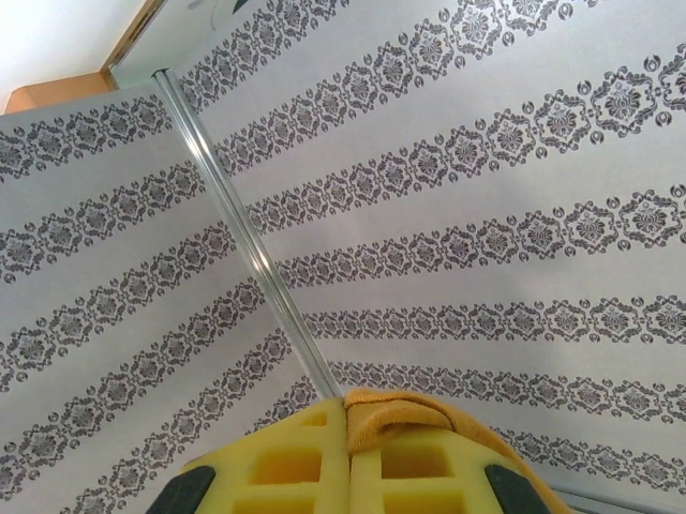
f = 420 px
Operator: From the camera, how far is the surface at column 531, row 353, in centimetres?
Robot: 65.0cm
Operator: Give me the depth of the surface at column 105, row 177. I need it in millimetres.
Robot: 720mm
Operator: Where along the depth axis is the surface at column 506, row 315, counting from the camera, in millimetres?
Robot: 642mm
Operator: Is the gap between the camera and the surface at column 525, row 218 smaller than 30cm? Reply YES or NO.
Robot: NO
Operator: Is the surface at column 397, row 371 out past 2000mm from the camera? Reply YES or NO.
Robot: NO
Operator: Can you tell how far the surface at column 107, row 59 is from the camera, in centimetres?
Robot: 333.6cm
